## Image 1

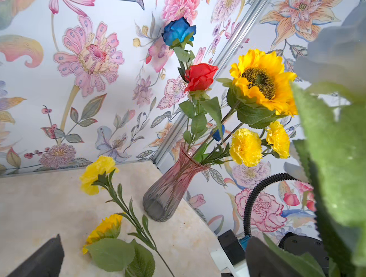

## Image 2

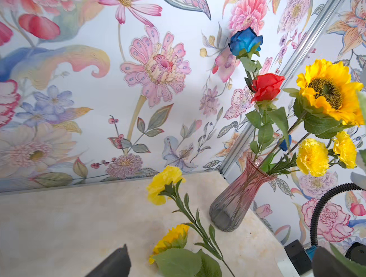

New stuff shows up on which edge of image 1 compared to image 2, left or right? right
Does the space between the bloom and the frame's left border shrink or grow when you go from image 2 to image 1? shrink
